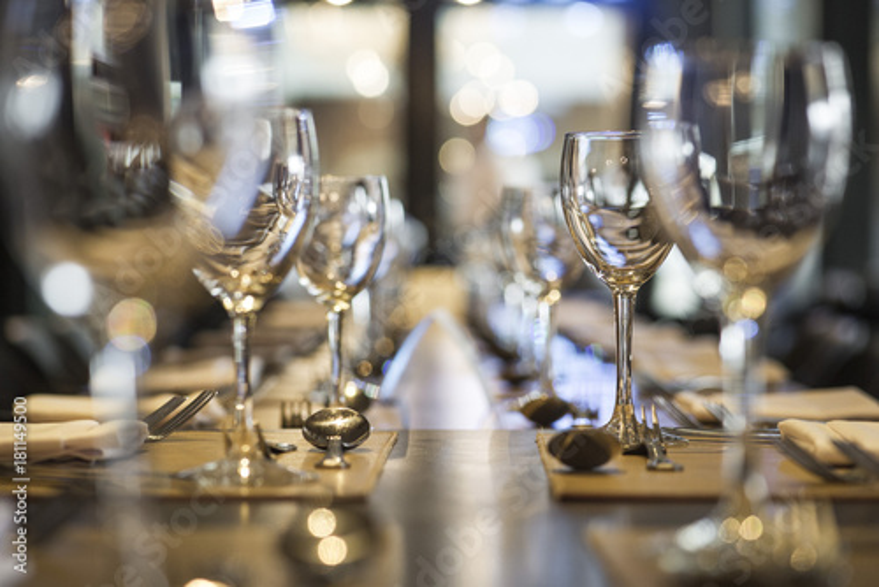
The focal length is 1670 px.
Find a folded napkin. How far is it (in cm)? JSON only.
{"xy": [106, 408], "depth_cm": 117.3}
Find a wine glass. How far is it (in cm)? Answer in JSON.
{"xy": [614, 238], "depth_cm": 104.0}
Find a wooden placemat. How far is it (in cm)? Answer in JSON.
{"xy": [208, 452], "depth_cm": 100.1}
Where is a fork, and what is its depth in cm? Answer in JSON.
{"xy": [818, 464], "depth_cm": 93.6}
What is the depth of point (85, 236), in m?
0.706
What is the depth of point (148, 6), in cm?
70.7
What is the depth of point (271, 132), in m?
0.919
